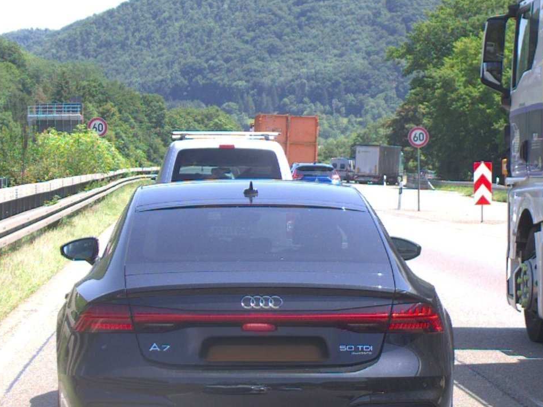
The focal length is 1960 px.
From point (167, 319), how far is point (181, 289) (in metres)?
0.15

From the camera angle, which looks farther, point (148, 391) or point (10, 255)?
point (10, 255)

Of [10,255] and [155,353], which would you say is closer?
[155,353]

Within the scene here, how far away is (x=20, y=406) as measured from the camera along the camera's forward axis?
1190cm

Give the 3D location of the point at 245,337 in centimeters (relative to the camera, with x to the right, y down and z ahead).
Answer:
(-11, 57, 833)

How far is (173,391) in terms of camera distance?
821cm

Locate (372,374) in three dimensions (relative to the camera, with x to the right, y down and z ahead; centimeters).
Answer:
(43, 72, 832)

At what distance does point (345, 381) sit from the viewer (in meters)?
8.31

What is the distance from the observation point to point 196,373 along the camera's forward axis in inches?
324

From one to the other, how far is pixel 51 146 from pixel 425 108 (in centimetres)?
2108

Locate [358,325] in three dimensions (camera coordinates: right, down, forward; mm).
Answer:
(369, 510, 8279)

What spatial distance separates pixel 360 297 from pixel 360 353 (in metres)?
0.24

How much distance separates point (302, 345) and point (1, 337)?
8.59 meters

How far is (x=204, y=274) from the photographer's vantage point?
27.5 feet

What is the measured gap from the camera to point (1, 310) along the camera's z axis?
1791cm

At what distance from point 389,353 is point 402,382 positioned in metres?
0.14

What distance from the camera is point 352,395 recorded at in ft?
26.8

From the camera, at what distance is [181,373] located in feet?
27.3

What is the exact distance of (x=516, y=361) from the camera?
584 inches

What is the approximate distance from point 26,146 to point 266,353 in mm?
46006
